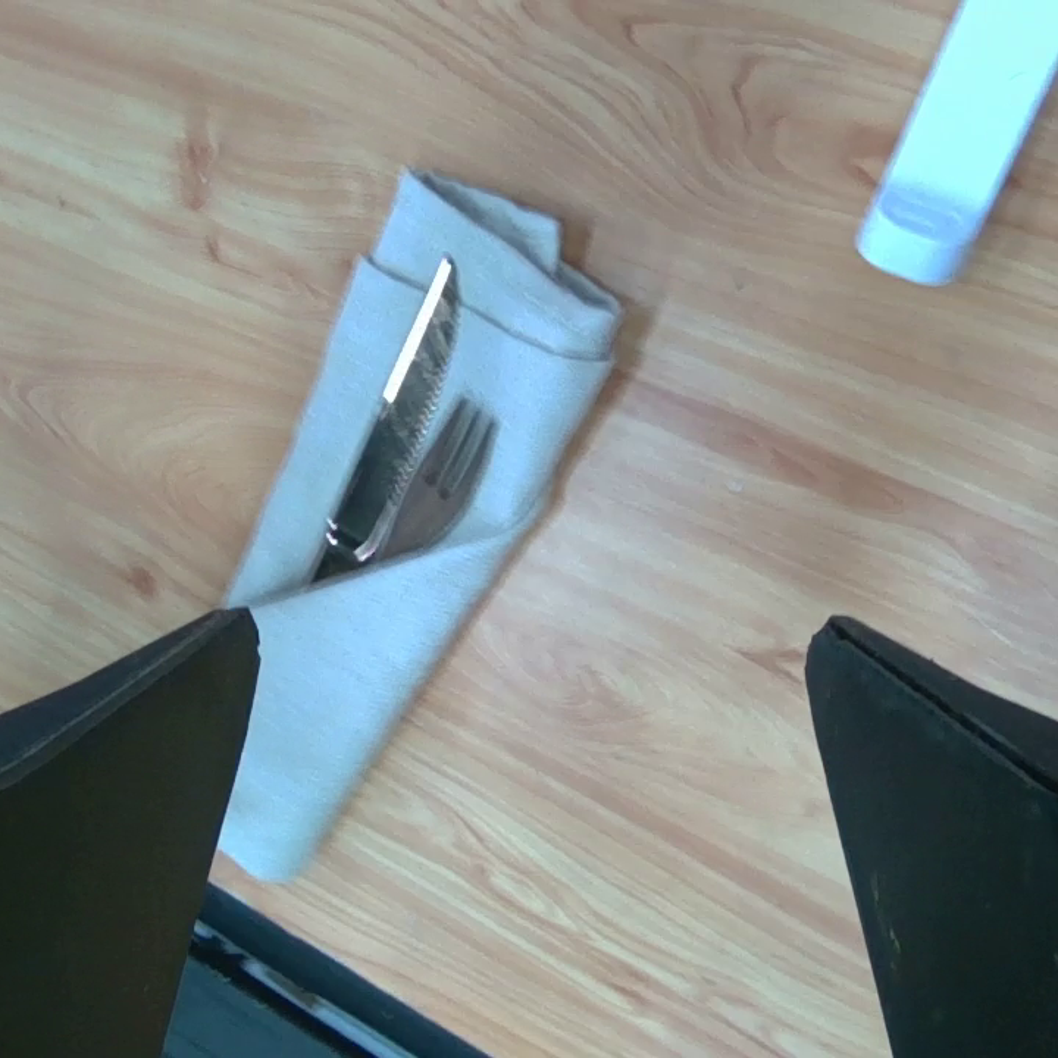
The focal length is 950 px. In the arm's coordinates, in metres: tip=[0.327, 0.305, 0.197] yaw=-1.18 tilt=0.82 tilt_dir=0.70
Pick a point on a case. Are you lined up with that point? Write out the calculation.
Case: pixel (353, 663)
Spot straight below the gripper: (699, 521)
Error right in the picture ≈ -0.121 m
Error up in the picture ≈ -0.053 m
Picture right, in the arm's axes = (cos(yaw), sin(yaw)) = (cos(-1.18), sin(-1.18)) = (0.381, -0.925)
Picture up, in the arm's axes = (-sin(yaw), cos(yaw)) = (0.925, 0.381)
Move = error right × picture right + error up × picture up = -0.121 × (0.381, -0.925) + (-0.053) × (0.925, 0.381) = (-0.095, 0.092) m
Target = tip + move = (0.327, 0.305) + (-0.095, 0.092) = (0.232, 0.397) m
Length of the move = √((-0.095)² + 0.092²) = 0.132 m
Lined up (within 0.02 m)? 0.132 ≥ 0.02, so no
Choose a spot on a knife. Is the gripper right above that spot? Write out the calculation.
Knife: pixel (393, 419)
Spot straight below the gripper: (699, 521)
Error right in the picture ≈ -0.100 m
Error up in the picture ≈ 0.035 m
Picture right, in the arm's axes = (cos(yaw), sin(yaw)) = (cos(-1.18), sin(-1.18)) = (0.381, -0.925)
Picture up, in the arm's axes = (-sin(yaw), cos(yaw)) = (0.925, 0.381)
Move = error right × picture right + error up × picture up = -0.100 × (0.381, -0.925) + 0.035 × (0.925, 0.381) = (-0.006, 0.106) m
Target = tip + move = (0.327, 0.305) + (-0.006, 0.106) = (0.321, 0.411) m
Length of the move = √((-0.006)² + 0.106²) = 0.106 m
Lined up (within 0.02 m)? 0.106 ≥ 0.02, so no
